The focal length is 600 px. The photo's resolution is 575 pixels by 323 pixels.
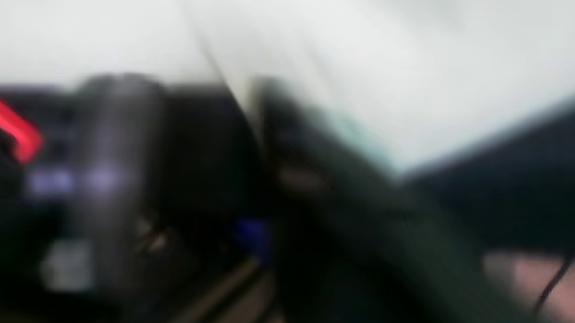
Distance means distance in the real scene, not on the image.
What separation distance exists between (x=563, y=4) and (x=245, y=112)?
72 mm

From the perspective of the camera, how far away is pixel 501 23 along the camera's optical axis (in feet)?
0.43

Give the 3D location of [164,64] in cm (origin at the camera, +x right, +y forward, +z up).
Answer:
(-3.4, 16.2, 2.7)

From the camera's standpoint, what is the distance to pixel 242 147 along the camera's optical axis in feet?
0.49

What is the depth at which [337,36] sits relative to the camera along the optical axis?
0.14 metres

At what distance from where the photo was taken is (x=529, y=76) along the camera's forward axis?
0.13m

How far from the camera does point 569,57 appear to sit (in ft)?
0.42

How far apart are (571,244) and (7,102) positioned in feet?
0.54

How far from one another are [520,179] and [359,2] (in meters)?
0.05

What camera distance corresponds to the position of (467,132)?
138mm

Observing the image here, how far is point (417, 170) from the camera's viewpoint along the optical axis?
0.472 ft

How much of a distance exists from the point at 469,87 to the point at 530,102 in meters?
0.01

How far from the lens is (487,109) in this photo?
0.14m

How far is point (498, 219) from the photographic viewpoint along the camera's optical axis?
141 millimetres

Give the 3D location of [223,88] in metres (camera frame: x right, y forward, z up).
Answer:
(-0.017, 0.157, 0.019)

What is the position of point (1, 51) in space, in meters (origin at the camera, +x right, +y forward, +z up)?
(-0.094, 0.184, 0.036)
